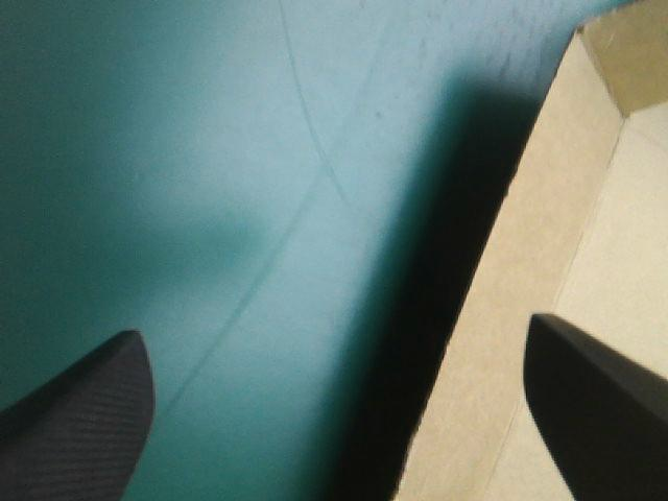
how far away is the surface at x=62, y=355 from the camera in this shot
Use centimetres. 19.3 cm
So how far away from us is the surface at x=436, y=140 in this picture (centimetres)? 25.1 cm
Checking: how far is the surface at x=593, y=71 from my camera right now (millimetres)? 255 mm
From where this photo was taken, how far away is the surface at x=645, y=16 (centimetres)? 22.2 cm
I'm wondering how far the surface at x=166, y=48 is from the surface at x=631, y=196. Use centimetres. 26.9 cm
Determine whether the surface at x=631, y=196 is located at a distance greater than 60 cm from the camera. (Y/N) N
